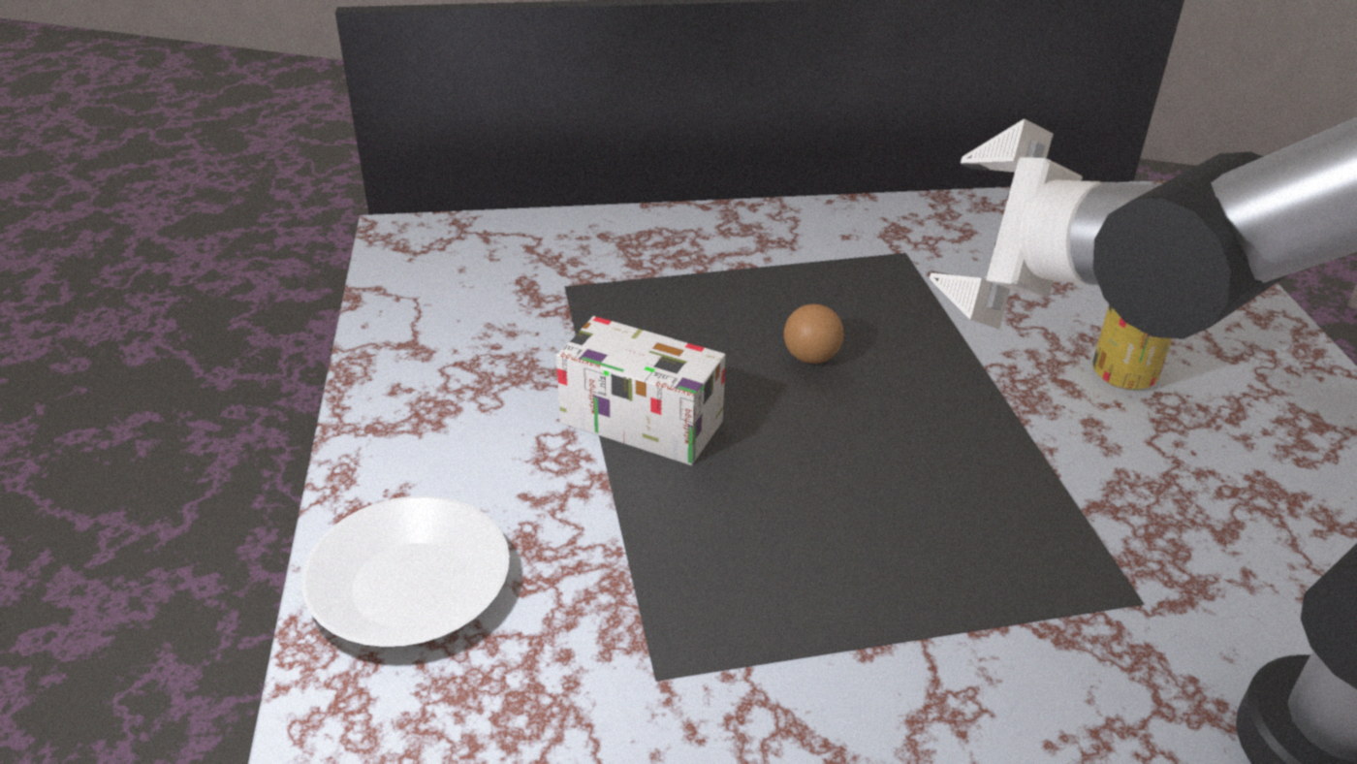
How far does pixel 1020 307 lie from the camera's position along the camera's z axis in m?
1.214

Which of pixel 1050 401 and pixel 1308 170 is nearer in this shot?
pixel 1308 170

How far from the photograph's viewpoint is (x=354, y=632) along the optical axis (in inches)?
33.04

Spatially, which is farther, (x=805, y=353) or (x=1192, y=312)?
(x=805, y=353)

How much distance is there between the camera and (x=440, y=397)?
1.084 meters

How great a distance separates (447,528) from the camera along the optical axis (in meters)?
0.933

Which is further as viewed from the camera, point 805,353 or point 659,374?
point 805,353

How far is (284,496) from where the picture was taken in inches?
82.44

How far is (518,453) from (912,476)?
0.342m

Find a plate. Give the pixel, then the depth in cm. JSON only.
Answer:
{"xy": [405, 571], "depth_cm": 90.5}

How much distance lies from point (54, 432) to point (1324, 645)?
7.186 feet

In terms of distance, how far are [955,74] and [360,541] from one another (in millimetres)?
949

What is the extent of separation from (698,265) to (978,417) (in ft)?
1.184

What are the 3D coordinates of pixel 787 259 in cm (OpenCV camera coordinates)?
(12.0, -13.5, 128.3)

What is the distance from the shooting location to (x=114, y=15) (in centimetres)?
377.2

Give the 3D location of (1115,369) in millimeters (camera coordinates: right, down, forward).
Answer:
(409, -11, 1094)

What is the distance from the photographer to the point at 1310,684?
74.9cm

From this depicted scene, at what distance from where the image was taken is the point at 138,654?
1.811 metres

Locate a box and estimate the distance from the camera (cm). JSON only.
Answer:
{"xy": [642, 389], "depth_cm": 98.5}
